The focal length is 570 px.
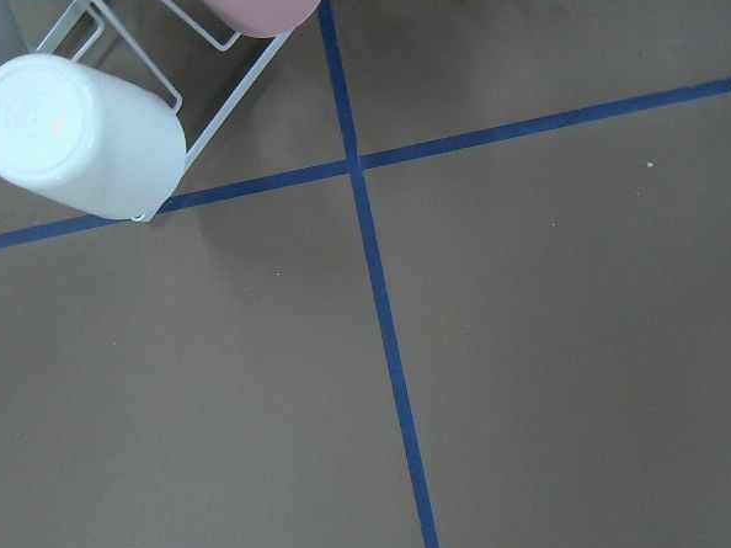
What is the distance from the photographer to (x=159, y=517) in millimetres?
428

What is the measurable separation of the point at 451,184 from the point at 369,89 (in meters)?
0.090

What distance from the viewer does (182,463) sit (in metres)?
0.426

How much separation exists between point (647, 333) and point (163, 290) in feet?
1.153

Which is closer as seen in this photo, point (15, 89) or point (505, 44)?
point (15, 89)

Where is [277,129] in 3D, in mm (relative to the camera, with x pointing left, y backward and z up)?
(64, -414, 104)

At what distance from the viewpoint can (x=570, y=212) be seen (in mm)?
407

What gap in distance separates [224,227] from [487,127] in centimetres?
20.3

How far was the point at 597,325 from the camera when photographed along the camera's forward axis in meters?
0.409

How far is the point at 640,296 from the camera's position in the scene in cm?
40.7

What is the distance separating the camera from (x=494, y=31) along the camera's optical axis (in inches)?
15.96

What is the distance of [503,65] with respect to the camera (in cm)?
40.6

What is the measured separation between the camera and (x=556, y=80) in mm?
404

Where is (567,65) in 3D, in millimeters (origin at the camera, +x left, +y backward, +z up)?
(-143, -404, 147)

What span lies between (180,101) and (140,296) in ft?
0.476

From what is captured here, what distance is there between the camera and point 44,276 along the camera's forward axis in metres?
0.425

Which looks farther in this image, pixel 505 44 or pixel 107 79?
pixel 505 44

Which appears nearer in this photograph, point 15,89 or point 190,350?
point 15,89

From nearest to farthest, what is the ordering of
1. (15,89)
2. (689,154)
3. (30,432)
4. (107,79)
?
1. (15,89)
2. (107,79)
3. (689,154)
4. (30,432)

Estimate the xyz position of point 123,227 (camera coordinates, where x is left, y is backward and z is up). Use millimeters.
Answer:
(178, -421, 35)

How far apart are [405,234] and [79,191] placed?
0.715 feet

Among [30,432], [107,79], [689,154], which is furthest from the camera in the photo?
[30,432]

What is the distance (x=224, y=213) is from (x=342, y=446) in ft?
0.626
